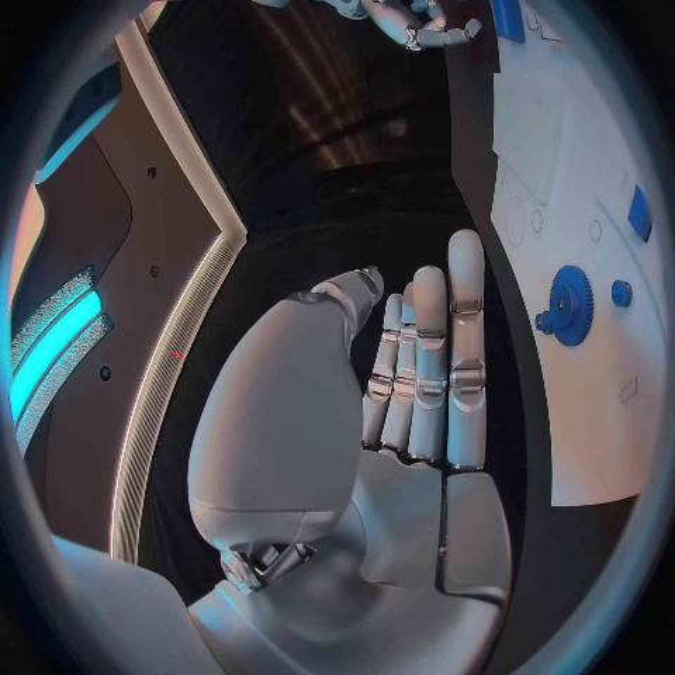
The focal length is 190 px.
Euclidean distance the surface at (x=470, y=201) to the surface at (x=215, y=251): 73.0 inches
the surface at (x=215, y=251) z-depth: 57.4 inches
line length the surface at (x=280, y=148) to the surface at (x=409, y=224): 42.3 inches
proximity winner the surface at (x=409, y=224) vs the surface at (x=470, y=201): The surface at (x=470, y=201)
the surface at (x=280, y=148) depth value: 44.5 inches
the surface at (x=298, y=175) camera distance: 49.6 inches
the surface at (x=253, y=310) to the surface at (x=298, y=175) straight line: 35.8 inches
camera range to the surface at (x=290, y=169): 49.0 inches
